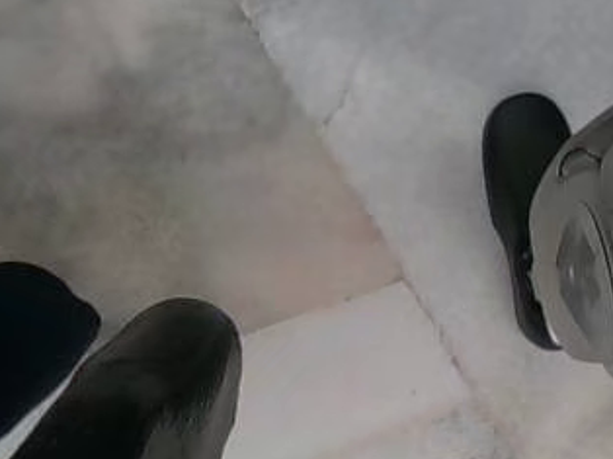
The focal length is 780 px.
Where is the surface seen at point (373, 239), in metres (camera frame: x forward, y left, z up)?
(0.575, -0.051, -0.008)

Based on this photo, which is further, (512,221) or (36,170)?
(36,170)

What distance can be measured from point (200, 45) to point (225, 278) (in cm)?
16.4

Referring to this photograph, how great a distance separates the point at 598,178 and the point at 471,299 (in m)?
0.349

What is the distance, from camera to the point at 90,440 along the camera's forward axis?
0.069 meters

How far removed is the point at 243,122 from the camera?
580 mm

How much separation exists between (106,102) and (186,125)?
0.191 ft

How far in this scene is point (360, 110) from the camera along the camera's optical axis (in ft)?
1.859

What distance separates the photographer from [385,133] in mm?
566

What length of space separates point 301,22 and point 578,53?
0.637ft

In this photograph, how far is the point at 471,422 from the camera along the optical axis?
585 millimetres

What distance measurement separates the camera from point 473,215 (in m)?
0.565

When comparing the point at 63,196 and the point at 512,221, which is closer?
the point at 512,221

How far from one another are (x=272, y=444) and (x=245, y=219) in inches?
6.83

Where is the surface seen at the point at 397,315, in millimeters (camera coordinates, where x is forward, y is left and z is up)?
(581, -69, -64)

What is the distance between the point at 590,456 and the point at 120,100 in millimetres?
440

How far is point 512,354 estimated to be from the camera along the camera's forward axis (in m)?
0.574

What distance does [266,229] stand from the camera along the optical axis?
1.924 ft

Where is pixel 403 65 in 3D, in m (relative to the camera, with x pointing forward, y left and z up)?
(0.558, -0.070, 0.114)

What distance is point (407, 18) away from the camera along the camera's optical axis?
554 mm
